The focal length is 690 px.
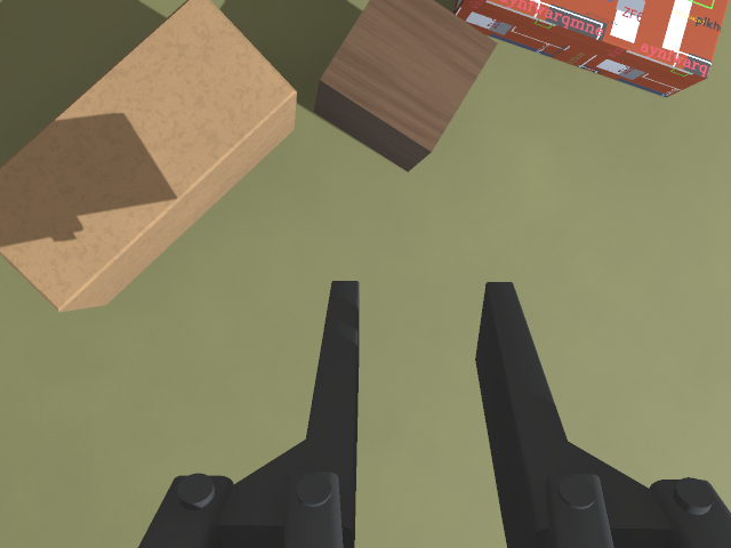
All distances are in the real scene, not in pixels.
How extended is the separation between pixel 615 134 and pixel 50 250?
211 millimetres

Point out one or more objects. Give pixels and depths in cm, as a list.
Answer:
- block [402,77]: 22.2 cm
- box [134,159]: 20.0 cm

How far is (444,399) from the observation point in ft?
0.874

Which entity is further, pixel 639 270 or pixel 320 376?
pixel 639 270

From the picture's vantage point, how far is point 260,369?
25.8 cm

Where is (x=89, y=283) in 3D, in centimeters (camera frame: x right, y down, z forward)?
(-7.9, 0.3, 19.9)

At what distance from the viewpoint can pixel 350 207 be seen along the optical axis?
263mm

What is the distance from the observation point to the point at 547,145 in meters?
0.272

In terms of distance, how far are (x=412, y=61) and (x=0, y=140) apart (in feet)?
0.490

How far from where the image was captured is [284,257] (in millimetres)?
260

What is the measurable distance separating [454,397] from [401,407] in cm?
2.1

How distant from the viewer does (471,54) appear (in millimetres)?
225

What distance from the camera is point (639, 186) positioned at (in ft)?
0.907

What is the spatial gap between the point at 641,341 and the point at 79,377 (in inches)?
8.49

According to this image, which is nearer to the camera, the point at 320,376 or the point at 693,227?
the point at 320,376

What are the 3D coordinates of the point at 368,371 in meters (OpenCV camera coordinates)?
(0.001, 0.037, 0.263)

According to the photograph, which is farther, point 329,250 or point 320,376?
point 329,250

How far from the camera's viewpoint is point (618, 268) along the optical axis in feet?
0.903
